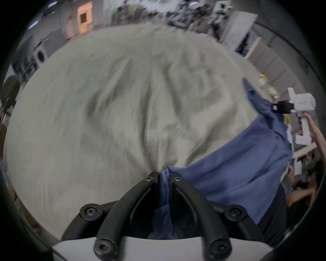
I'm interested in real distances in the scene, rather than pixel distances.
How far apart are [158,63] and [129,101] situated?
0.109m

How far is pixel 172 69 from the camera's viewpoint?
0.531ft

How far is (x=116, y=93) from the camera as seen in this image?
0.124 meters

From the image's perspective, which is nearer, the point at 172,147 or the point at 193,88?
the point at 172,147

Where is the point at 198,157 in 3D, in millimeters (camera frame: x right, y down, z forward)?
(46, 35, 119)

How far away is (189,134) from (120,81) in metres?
0.132

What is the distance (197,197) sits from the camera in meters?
0.058

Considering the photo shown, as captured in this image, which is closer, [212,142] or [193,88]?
[212,142]

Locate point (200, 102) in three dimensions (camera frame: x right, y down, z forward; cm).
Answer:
(6.0, -4.5, 14.3)

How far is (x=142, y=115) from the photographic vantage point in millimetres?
120

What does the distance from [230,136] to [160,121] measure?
0.374 feet

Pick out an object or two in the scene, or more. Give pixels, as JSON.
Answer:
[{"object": "shirt", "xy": [237, 167]}]

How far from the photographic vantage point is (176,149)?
0.118 metres

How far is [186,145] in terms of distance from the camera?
119 millimetres

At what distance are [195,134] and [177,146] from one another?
0.095 feet

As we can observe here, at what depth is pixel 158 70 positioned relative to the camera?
153 mm

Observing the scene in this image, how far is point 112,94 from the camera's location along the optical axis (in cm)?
12.2
